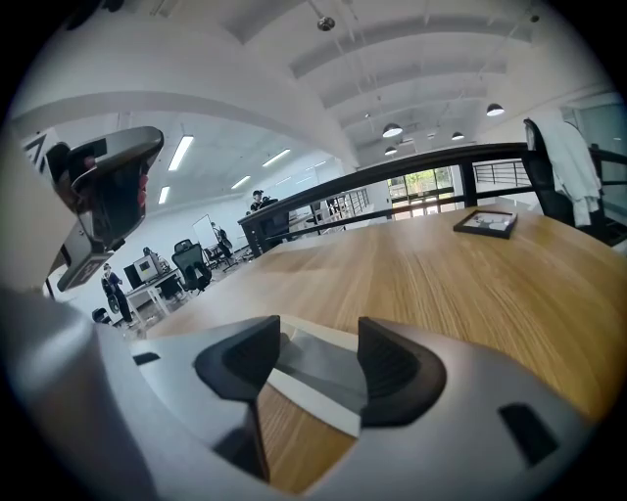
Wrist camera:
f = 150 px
Question: Is it the point at (337, 302) or the point at (327, 123) that's closer to the camera?
Answer: the point at (337, 302)

Question: I need to know: is the point at (208, 228) nearer the camera than the point at (324, 144) is?
Answer: nope

Question: Camera distance of the point at (331, 127)?
Answer: 3.77 meters

Question: How far away does the point at (318, 128) sit from the point where this was shot?
Answer: 2.92 meters

Question: I want to know how far the point at (203, 287) is from the camera.
Answer: 2.09 meters

